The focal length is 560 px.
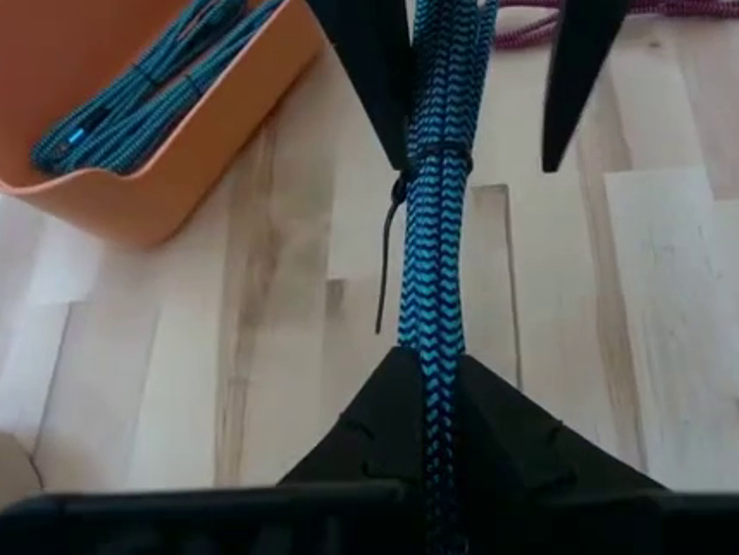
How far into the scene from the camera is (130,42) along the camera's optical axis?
0.369 metres

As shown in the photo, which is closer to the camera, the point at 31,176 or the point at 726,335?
the point at 726,335

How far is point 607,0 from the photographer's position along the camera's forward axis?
101mm

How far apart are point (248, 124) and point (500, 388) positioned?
0.256 metres

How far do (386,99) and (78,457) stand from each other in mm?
230

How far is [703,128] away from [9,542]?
29.0 centimetres

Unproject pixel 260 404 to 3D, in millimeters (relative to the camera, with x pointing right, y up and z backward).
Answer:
(-48, -56, -250)

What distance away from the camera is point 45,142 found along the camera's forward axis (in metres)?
0.339

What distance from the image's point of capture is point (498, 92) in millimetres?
288

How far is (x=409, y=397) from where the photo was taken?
3.30 inches

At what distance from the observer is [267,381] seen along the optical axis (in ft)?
0.831

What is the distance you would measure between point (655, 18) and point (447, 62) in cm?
22.6

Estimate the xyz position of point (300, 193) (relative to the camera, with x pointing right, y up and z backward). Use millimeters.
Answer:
(-36, 44, -293)

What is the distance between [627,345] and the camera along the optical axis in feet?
0.718

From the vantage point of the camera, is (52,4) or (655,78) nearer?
(655,78)

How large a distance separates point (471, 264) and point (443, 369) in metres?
0.159

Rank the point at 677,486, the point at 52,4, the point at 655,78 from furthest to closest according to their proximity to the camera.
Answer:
the point at 52,4, the point at 655,78, the point at 677,486

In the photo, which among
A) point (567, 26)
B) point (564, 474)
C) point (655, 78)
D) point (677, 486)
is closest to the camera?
point (564, 474)

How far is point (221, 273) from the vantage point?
286 millimetres

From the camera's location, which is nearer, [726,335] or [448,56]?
[448,56]

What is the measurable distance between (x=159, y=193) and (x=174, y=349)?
0.076 meters

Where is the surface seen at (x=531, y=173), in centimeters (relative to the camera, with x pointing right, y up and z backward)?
(7.7, 5.0, -26.3)

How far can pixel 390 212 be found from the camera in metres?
0.271
